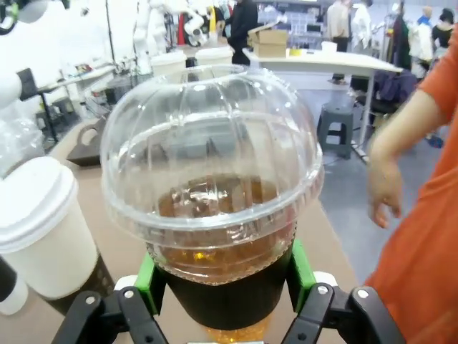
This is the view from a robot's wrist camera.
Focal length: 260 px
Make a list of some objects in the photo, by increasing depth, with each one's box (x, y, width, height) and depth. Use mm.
white paper cup: [0, 157, 113, 157]; 128 mm
clear plastic bag: [0, 101, 44, 78]; 247 mm
brown cup carrier: [67, 118, 39, 49]; 480 mm
white paper cup: [151, 51, 36, 26]; 539 mm
white paper cup: [195, 47, 38, 33]; 546 mm
cardboard box: [248, 22, 40, 35]; 1476 mm
white table: [243, 49, 159, 113]; 1575 mm
gray plastic stool: [318, 102, 36, 57]; 2000 mm
white table: [38, 65, 77, 78]; 2077 mm
gray plastic stool: [35, 108, 23, 30]; 2928 mm
gray plastic stool: [52, 97, 24, 28]; 3337 mm

